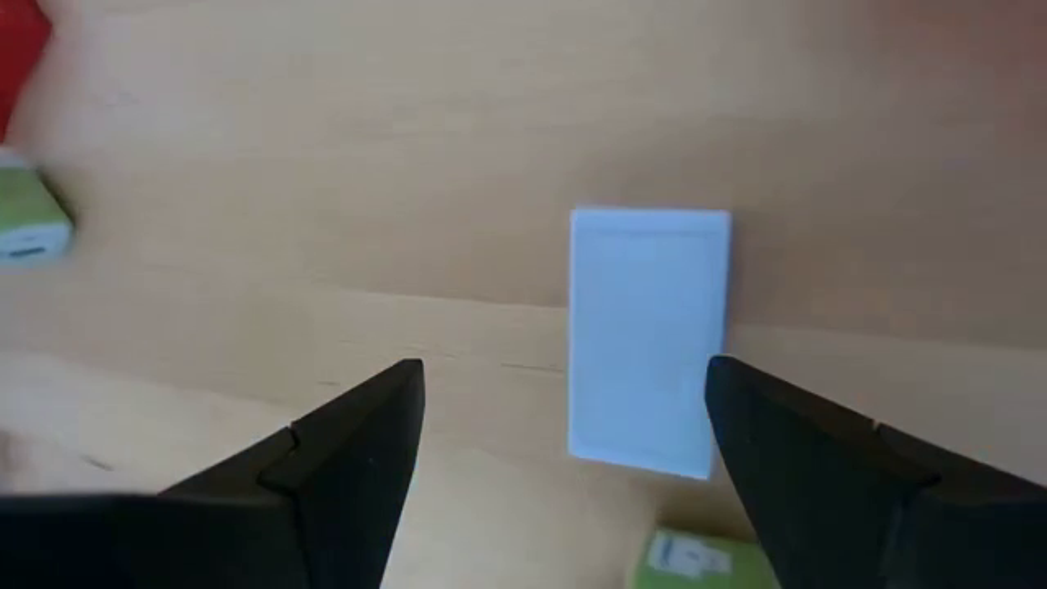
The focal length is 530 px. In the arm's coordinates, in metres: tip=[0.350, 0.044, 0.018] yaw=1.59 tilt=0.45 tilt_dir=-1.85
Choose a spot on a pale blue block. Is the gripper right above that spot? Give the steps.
Pale blue block: pixel (648, 254)
Spot straight below the gripper: (596, 357)
Gap right in the image: about 0.010 m
Gap up in the image: about 0.025 m
Image right, in the arm's axes = (cos(yaw), sin(yaw)) = (cos(1.59), sin(1.59)) = (-0.019, 1.000)
Image up, in the arm's axes = (-sin(yaw), cos(yaw)) = (-1.000, -0.019)
Move = gap right * image right + gap up * image up = 0.010 * (-0.019, 1.000) + 0.025 * (-1.000, -0.019) = (-0.025, 0.010) m
New position = tip + move = (0.350, 0.044) + (-0.025, 0.010) = (0.325, 0.054) m
Length of the move = sqrt((-0.025)^2 + 0.010^2) = 0.027 m
Lined up (within 0.02 m)? 0.027 >= 0.02, so no
